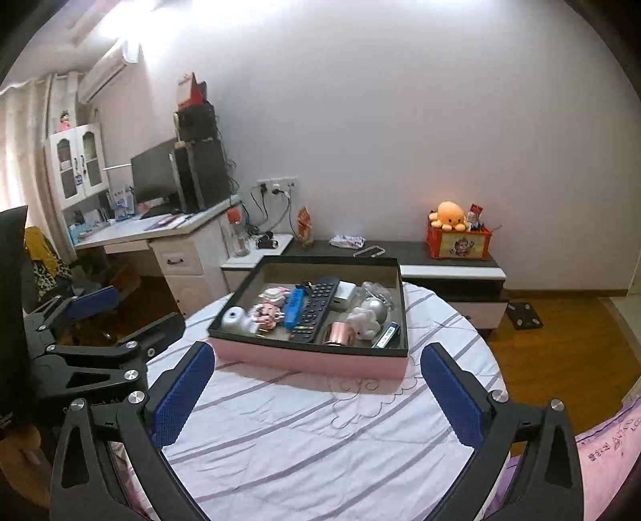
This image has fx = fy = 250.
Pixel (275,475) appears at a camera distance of 19 centimeters.
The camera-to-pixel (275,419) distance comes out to 26 centimeters.
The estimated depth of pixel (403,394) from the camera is 27 centimeters.
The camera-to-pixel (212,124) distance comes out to 110 centimeters.
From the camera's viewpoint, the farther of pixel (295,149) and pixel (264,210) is pixel (264,210).
